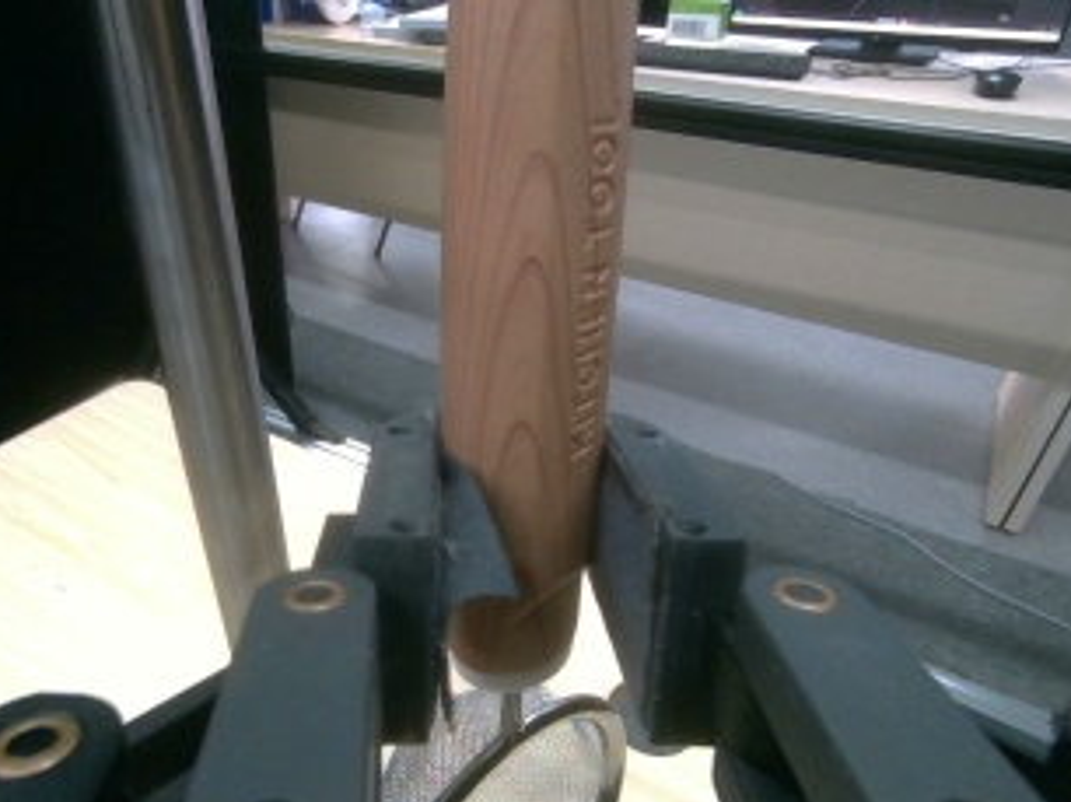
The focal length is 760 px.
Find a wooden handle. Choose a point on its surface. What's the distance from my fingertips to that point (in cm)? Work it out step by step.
Where the fingertips would meet: pixel (502, 478), depth ~ 11.2 cm
Wooden handle: pixel (540, 64), depth ~ 7.6 cm
Forward = object depth - fingertip depth = 7.6 - 11.2 = -3.6 cm
Right of the fingertips ~ 0.1 cm
Down from the fingertips ~ -4.4 cm
Total distance = sqrt(forward**2 + right**2 + down**2) = sqrt((-3.6)**2 + 0.1**2 + (-4.4)**2) = 5.7 cm
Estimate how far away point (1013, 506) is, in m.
1.42
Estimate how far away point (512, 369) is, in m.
0.09
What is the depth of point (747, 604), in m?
0.07
